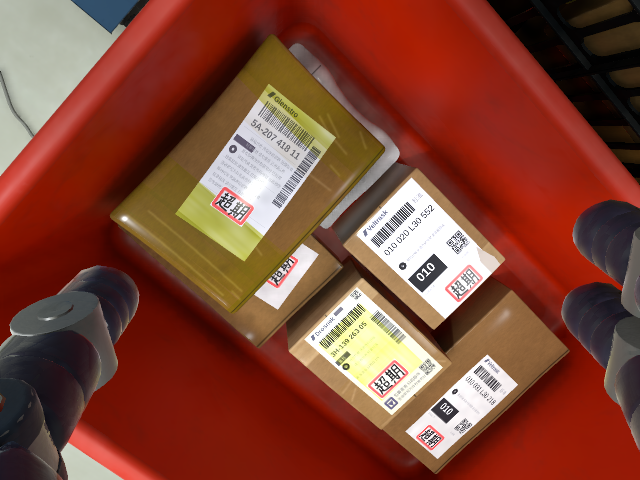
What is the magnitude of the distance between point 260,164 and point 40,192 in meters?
0.167

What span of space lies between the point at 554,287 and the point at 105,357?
1.914 feet

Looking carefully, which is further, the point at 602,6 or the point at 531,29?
the point at 531,29

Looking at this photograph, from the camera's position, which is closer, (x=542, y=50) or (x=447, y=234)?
(x=542, y=50)

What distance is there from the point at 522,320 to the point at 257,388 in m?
0.304

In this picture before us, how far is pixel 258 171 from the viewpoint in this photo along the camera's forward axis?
40.2cm

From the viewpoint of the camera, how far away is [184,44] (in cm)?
30.3

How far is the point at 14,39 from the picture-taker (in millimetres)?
830

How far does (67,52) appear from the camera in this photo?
843 millimetres

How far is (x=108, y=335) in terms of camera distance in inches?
4.44

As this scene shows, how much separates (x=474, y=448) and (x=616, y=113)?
0.412 m

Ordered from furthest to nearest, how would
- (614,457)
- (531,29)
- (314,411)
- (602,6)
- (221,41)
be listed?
(314,411), (614,457), (531,29), (221,41), (602,6)

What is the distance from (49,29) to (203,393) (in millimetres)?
746

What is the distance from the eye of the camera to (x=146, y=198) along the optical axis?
39.6 centimetres

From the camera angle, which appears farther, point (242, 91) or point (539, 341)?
point (539, 341)

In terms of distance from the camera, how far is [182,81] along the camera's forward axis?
1.151 feet

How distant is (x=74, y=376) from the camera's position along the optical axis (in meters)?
0.094

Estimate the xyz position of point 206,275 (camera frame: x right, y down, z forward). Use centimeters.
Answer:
(-10.0, 3.1, 41.5)

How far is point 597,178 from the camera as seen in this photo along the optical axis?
0.316m

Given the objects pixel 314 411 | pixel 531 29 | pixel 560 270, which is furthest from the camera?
pixel 314 411

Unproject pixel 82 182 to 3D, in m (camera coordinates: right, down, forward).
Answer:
(-0.172, -0.042, 0.341)

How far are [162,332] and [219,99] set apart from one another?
0.752 ft

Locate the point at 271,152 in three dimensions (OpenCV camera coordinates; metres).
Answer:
(-0.041, -0.074, 0.400)
